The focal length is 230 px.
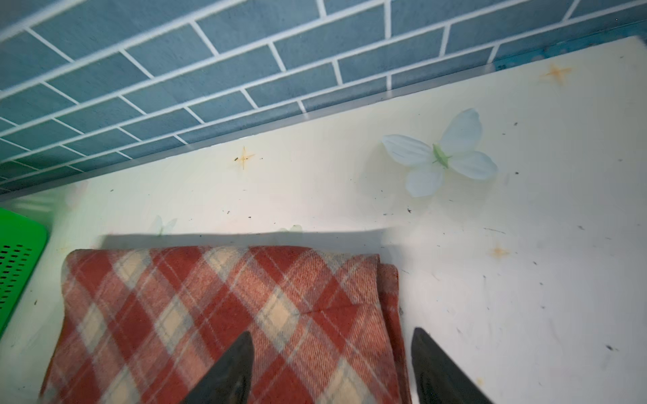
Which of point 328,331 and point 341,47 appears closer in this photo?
point 328,331

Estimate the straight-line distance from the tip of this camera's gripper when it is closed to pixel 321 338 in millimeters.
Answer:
125

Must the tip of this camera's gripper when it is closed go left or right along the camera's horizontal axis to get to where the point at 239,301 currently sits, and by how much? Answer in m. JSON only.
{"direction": "left", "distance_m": 0.094}

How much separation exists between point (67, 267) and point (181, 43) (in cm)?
30.5

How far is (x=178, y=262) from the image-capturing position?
26.6 cm

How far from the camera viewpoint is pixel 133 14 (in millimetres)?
217

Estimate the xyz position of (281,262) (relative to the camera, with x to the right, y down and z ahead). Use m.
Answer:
(-0.048, 0.050, 0.233)

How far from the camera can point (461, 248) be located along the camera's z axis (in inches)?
8.53

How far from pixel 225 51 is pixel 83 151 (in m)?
0.345

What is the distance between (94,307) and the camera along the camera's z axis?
0.927 ft

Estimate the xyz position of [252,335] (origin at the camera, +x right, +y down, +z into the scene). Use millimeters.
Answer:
(-76, 117, 228)

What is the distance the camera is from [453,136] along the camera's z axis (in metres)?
0.254

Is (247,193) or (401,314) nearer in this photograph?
(401,314)

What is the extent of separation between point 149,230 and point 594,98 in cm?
55.1

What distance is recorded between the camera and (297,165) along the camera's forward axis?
295 mm

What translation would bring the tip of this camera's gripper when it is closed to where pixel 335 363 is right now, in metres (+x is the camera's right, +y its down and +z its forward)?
(0.007, 0.072, 0.101)

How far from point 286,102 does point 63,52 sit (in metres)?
0.238

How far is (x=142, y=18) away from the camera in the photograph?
0.720 ft

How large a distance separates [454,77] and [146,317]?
0.459 m

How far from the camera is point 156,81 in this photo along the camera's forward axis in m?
0.280

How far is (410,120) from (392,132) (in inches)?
0.96

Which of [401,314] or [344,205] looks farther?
[344,205]

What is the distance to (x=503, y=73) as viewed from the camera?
0.262m

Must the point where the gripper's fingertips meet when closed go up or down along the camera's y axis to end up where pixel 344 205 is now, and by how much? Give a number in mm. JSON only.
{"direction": "up", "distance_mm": 56}

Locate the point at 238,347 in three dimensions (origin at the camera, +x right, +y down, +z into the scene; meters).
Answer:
(-0.033, 0.047, 0.084)
